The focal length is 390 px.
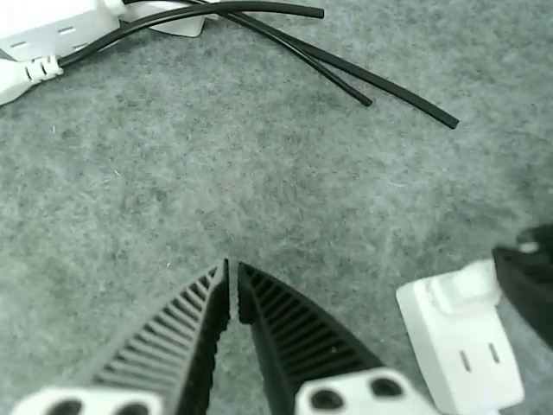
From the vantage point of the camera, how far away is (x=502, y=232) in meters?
0.186

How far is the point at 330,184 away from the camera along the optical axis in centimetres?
18.1

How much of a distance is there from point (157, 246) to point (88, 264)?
29mm

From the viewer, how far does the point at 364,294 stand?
0.572 ft

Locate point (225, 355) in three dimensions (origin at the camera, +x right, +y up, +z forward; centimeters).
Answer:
(-1.7, -5.9, 15.2)

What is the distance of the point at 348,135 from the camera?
18.7cm

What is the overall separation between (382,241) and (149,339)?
4.71 inches

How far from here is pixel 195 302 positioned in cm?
10.5

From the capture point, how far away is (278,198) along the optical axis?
178mm

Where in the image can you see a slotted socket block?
(458, 350)

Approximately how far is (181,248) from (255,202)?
3.8cm

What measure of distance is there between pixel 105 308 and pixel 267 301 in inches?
3.39

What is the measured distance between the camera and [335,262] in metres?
0.176

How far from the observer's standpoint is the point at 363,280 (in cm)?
17.5

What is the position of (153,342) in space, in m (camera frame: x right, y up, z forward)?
(-0.026, -0.032, 0.090)

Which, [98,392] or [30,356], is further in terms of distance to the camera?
[30,356]

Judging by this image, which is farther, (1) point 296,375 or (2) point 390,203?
(2) point 390,203

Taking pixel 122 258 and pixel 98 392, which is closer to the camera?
pixel 98 392
